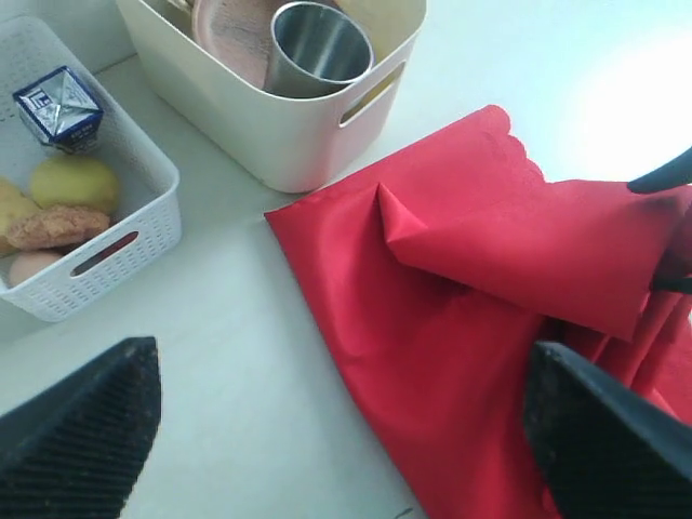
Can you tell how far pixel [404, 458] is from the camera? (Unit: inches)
~15.0 in
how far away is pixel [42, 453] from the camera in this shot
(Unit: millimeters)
~74 mm
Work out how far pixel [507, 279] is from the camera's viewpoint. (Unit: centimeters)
~38.2 cm
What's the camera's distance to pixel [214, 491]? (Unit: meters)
~0.375 m
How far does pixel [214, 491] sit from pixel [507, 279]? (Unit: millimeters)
~255 mm
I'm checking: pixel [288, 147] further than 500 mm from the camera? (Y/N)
N
